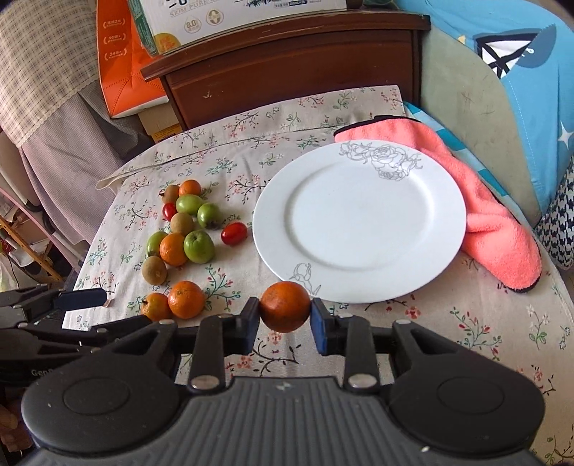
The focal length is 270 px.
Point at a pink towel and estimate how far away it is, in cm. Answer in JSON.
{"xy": [502, 229], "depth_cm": 16.7}
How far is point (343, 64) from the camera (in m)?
0.37
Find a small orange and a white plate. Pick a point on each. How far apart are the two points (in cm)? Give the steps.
Small orange: at (285, 307), depth ~ 13.1 cm
White plate: at (359, 222), depth ~ 24.1 cm
Difference across the image ~ 8.5 cm
Depth difference = 24.1 - 13.1 = 11.0 cm
Straight-line distance = sqrt(difference across the image**2 + depth difference**2) = sqrt(8.5**2 + 11.0**2) = 13.9 cm
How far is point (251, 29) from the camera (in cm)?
30.9
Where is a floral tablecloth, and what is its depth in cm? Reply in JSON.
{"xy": [466, 323], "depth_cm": 16.6}
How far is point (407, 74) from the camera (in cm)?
37.6
